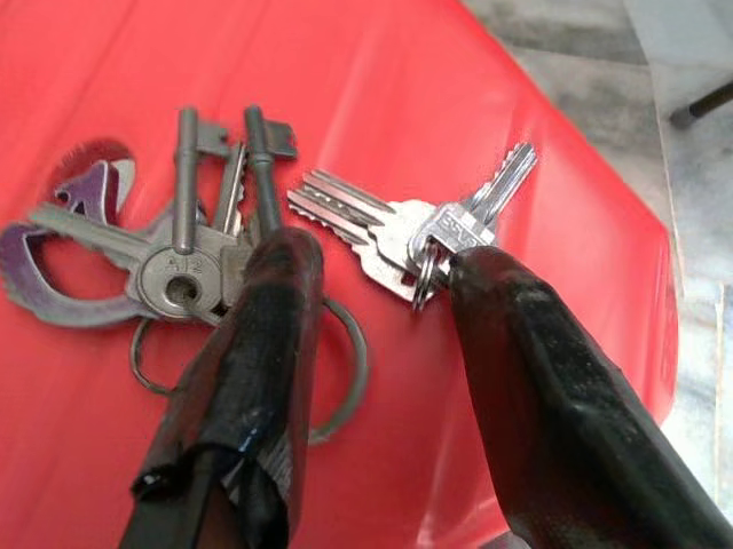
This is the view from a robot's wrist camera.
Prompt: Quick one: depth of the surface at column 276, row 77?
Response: 0.139 meters

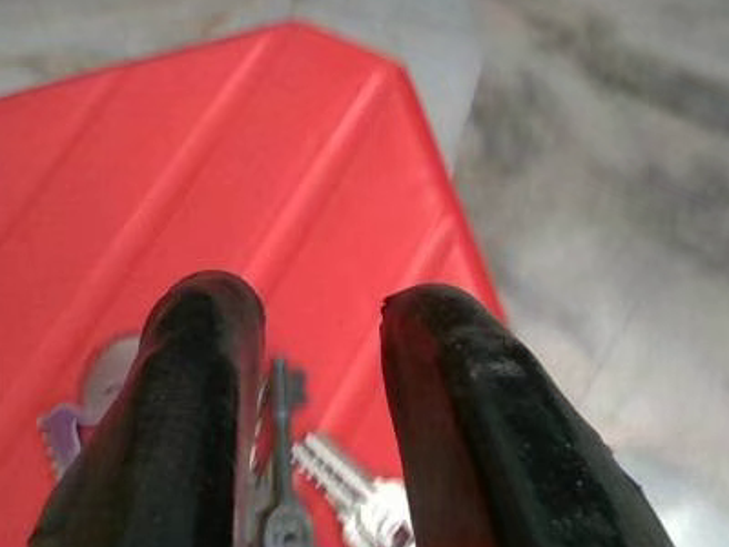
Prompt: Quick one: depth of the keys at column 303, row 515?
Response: 0.234 meters

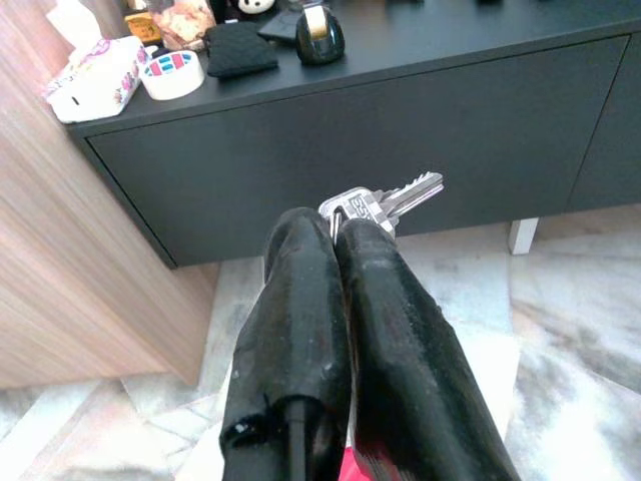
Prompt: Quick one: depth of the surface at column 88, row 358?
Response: 0.801 meters

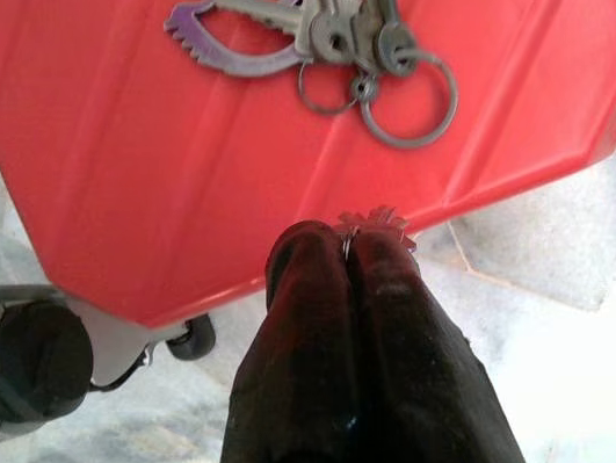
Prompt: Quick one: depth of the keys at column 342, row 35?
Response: 0.169 meters

